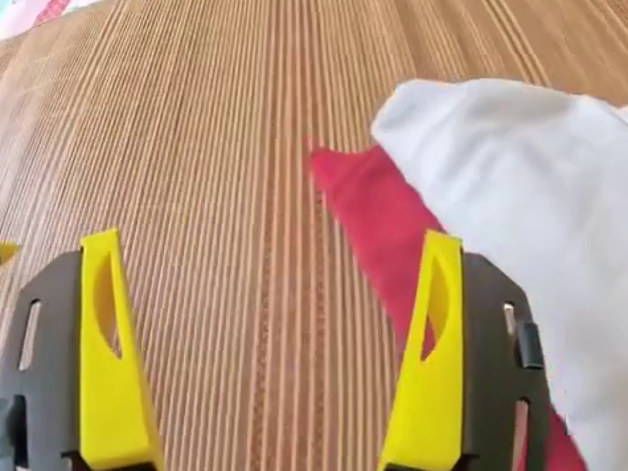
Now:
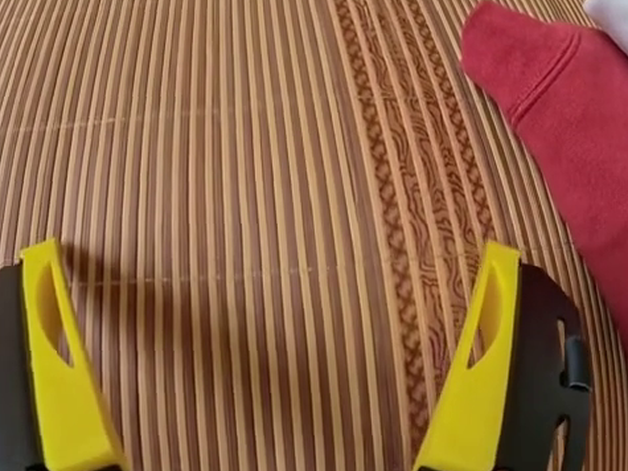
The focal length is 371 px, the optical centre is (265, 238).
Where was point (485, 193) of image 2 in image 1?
[314, 248]
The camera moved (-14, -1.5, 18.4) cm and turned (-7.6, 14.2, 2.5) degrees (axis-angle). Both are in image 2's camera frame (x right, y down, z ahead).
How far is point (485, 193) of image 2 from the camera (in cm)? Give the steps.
Same point in image 1: (314, 248)
Lens distortion: too large to triangulate
Estimated depth: about 15.1 cm
